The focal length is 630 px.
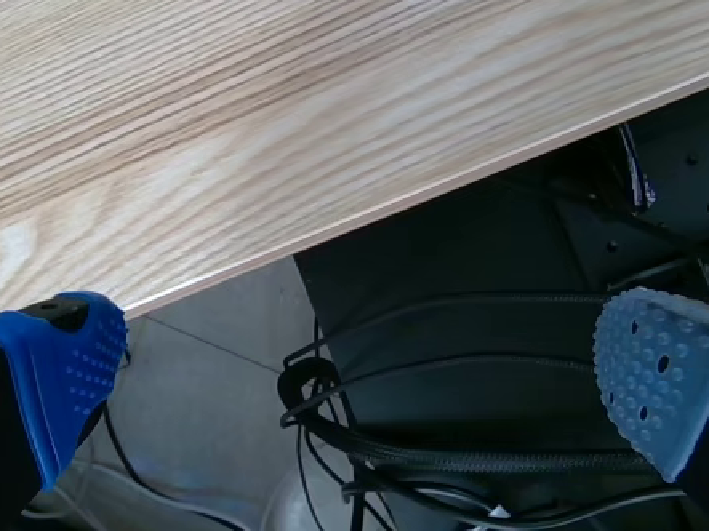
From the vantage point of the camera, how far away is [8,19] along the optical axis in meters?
0.173

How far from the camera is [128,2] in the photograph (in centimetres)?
17.1

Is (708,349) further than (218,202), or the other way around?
(218,202)

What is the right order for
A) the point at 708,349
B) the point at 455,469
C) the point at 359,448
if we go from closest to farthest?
the point at 708,349 < the point at 455,469 < the point at 359,448

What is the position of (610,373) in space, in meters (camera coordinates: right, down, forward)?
(0.045, 0.019, 0.112)

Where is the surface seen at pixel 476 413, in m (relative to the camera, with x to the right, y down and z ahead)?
(0.072, 0.089, 0.380)

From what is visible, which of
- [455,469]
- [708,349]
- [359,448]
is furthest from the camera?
[359,448]

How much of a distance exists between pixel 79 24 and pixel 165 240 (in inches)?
2.61

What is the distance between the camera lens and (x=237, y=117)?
0.547 feet

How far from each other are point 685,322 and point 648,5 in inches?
4.17

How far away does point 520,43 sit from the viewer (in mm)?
165

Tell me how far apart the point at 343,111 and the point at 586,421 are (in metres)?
0.284

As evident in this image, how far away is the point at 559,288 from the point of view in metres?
0.382

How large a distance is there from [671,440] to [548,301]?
0.292 m

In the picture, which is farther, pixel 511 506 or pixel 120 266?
pixel 511 506

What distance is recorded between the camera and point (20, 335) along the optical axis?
3.25 inches

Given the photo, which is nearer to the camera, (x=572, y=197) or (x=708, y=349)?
(x=708, y=349)

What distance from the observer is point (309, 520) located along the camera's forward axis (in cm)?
87.7

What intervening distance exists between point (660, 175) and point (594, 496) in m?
0.189

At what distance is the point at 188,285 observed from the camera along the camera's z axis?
6.44 inches

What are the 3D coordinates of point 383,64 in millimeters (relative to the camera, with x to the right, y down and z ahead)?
(7, -52, 166)

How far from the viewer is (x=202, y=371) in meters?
0.904

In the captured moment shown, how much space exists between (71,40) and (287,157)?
2.76 inches
